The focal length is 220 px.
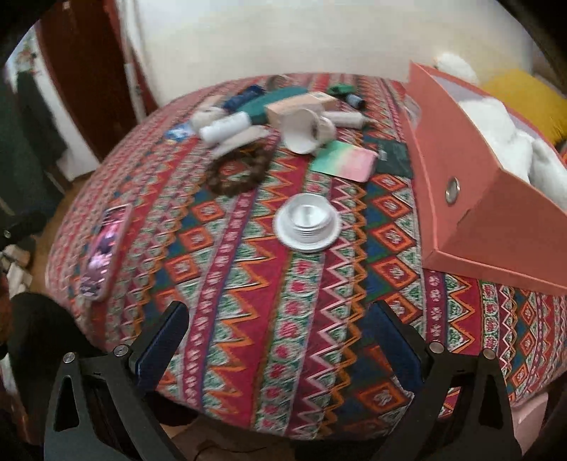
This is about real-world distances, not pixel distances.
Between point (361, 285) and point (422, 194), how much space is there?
0.462 ft

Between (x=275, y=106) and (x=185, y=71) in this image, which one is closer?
(x=275, y=106)

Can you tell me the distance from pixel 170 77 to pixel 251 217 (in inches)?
38.07

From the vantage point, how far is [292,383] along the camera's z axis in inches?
6.07

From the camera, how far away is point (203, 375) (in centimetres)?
16.6

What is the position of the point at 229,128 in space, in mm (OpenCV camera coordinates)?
(-82, -179, 314)

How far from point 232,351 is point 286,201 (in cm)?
17.4

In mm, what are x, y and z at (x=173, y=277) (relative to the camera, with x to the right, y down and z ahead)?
(-120, 42, 224)

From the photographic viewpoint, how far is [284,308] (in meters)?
0.191

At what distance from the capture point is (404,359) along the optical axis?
0.224 feet

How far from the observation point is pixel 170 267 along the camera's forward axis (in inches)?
9.16

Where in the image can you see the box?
(496, 227)

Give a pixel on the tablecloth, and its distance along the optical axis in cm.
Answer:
(284, 319), 18.6 cm

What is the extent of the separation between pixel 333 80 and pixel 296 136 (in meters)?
0.408

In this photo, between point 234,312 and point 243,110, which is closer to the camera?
point 234,312

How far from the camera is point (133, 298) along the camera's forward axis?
218 mm

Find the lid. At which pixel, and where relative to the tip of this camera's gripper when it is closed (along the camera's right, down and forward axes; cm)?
(307, 222), offset (2.6, -5.4, 8.4)

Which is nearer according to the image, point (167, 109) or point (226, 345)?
point (226, 345)

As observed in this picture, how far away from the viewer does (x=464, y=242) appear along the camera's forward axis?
0.133 meters

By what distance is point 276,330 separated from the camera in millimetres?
181
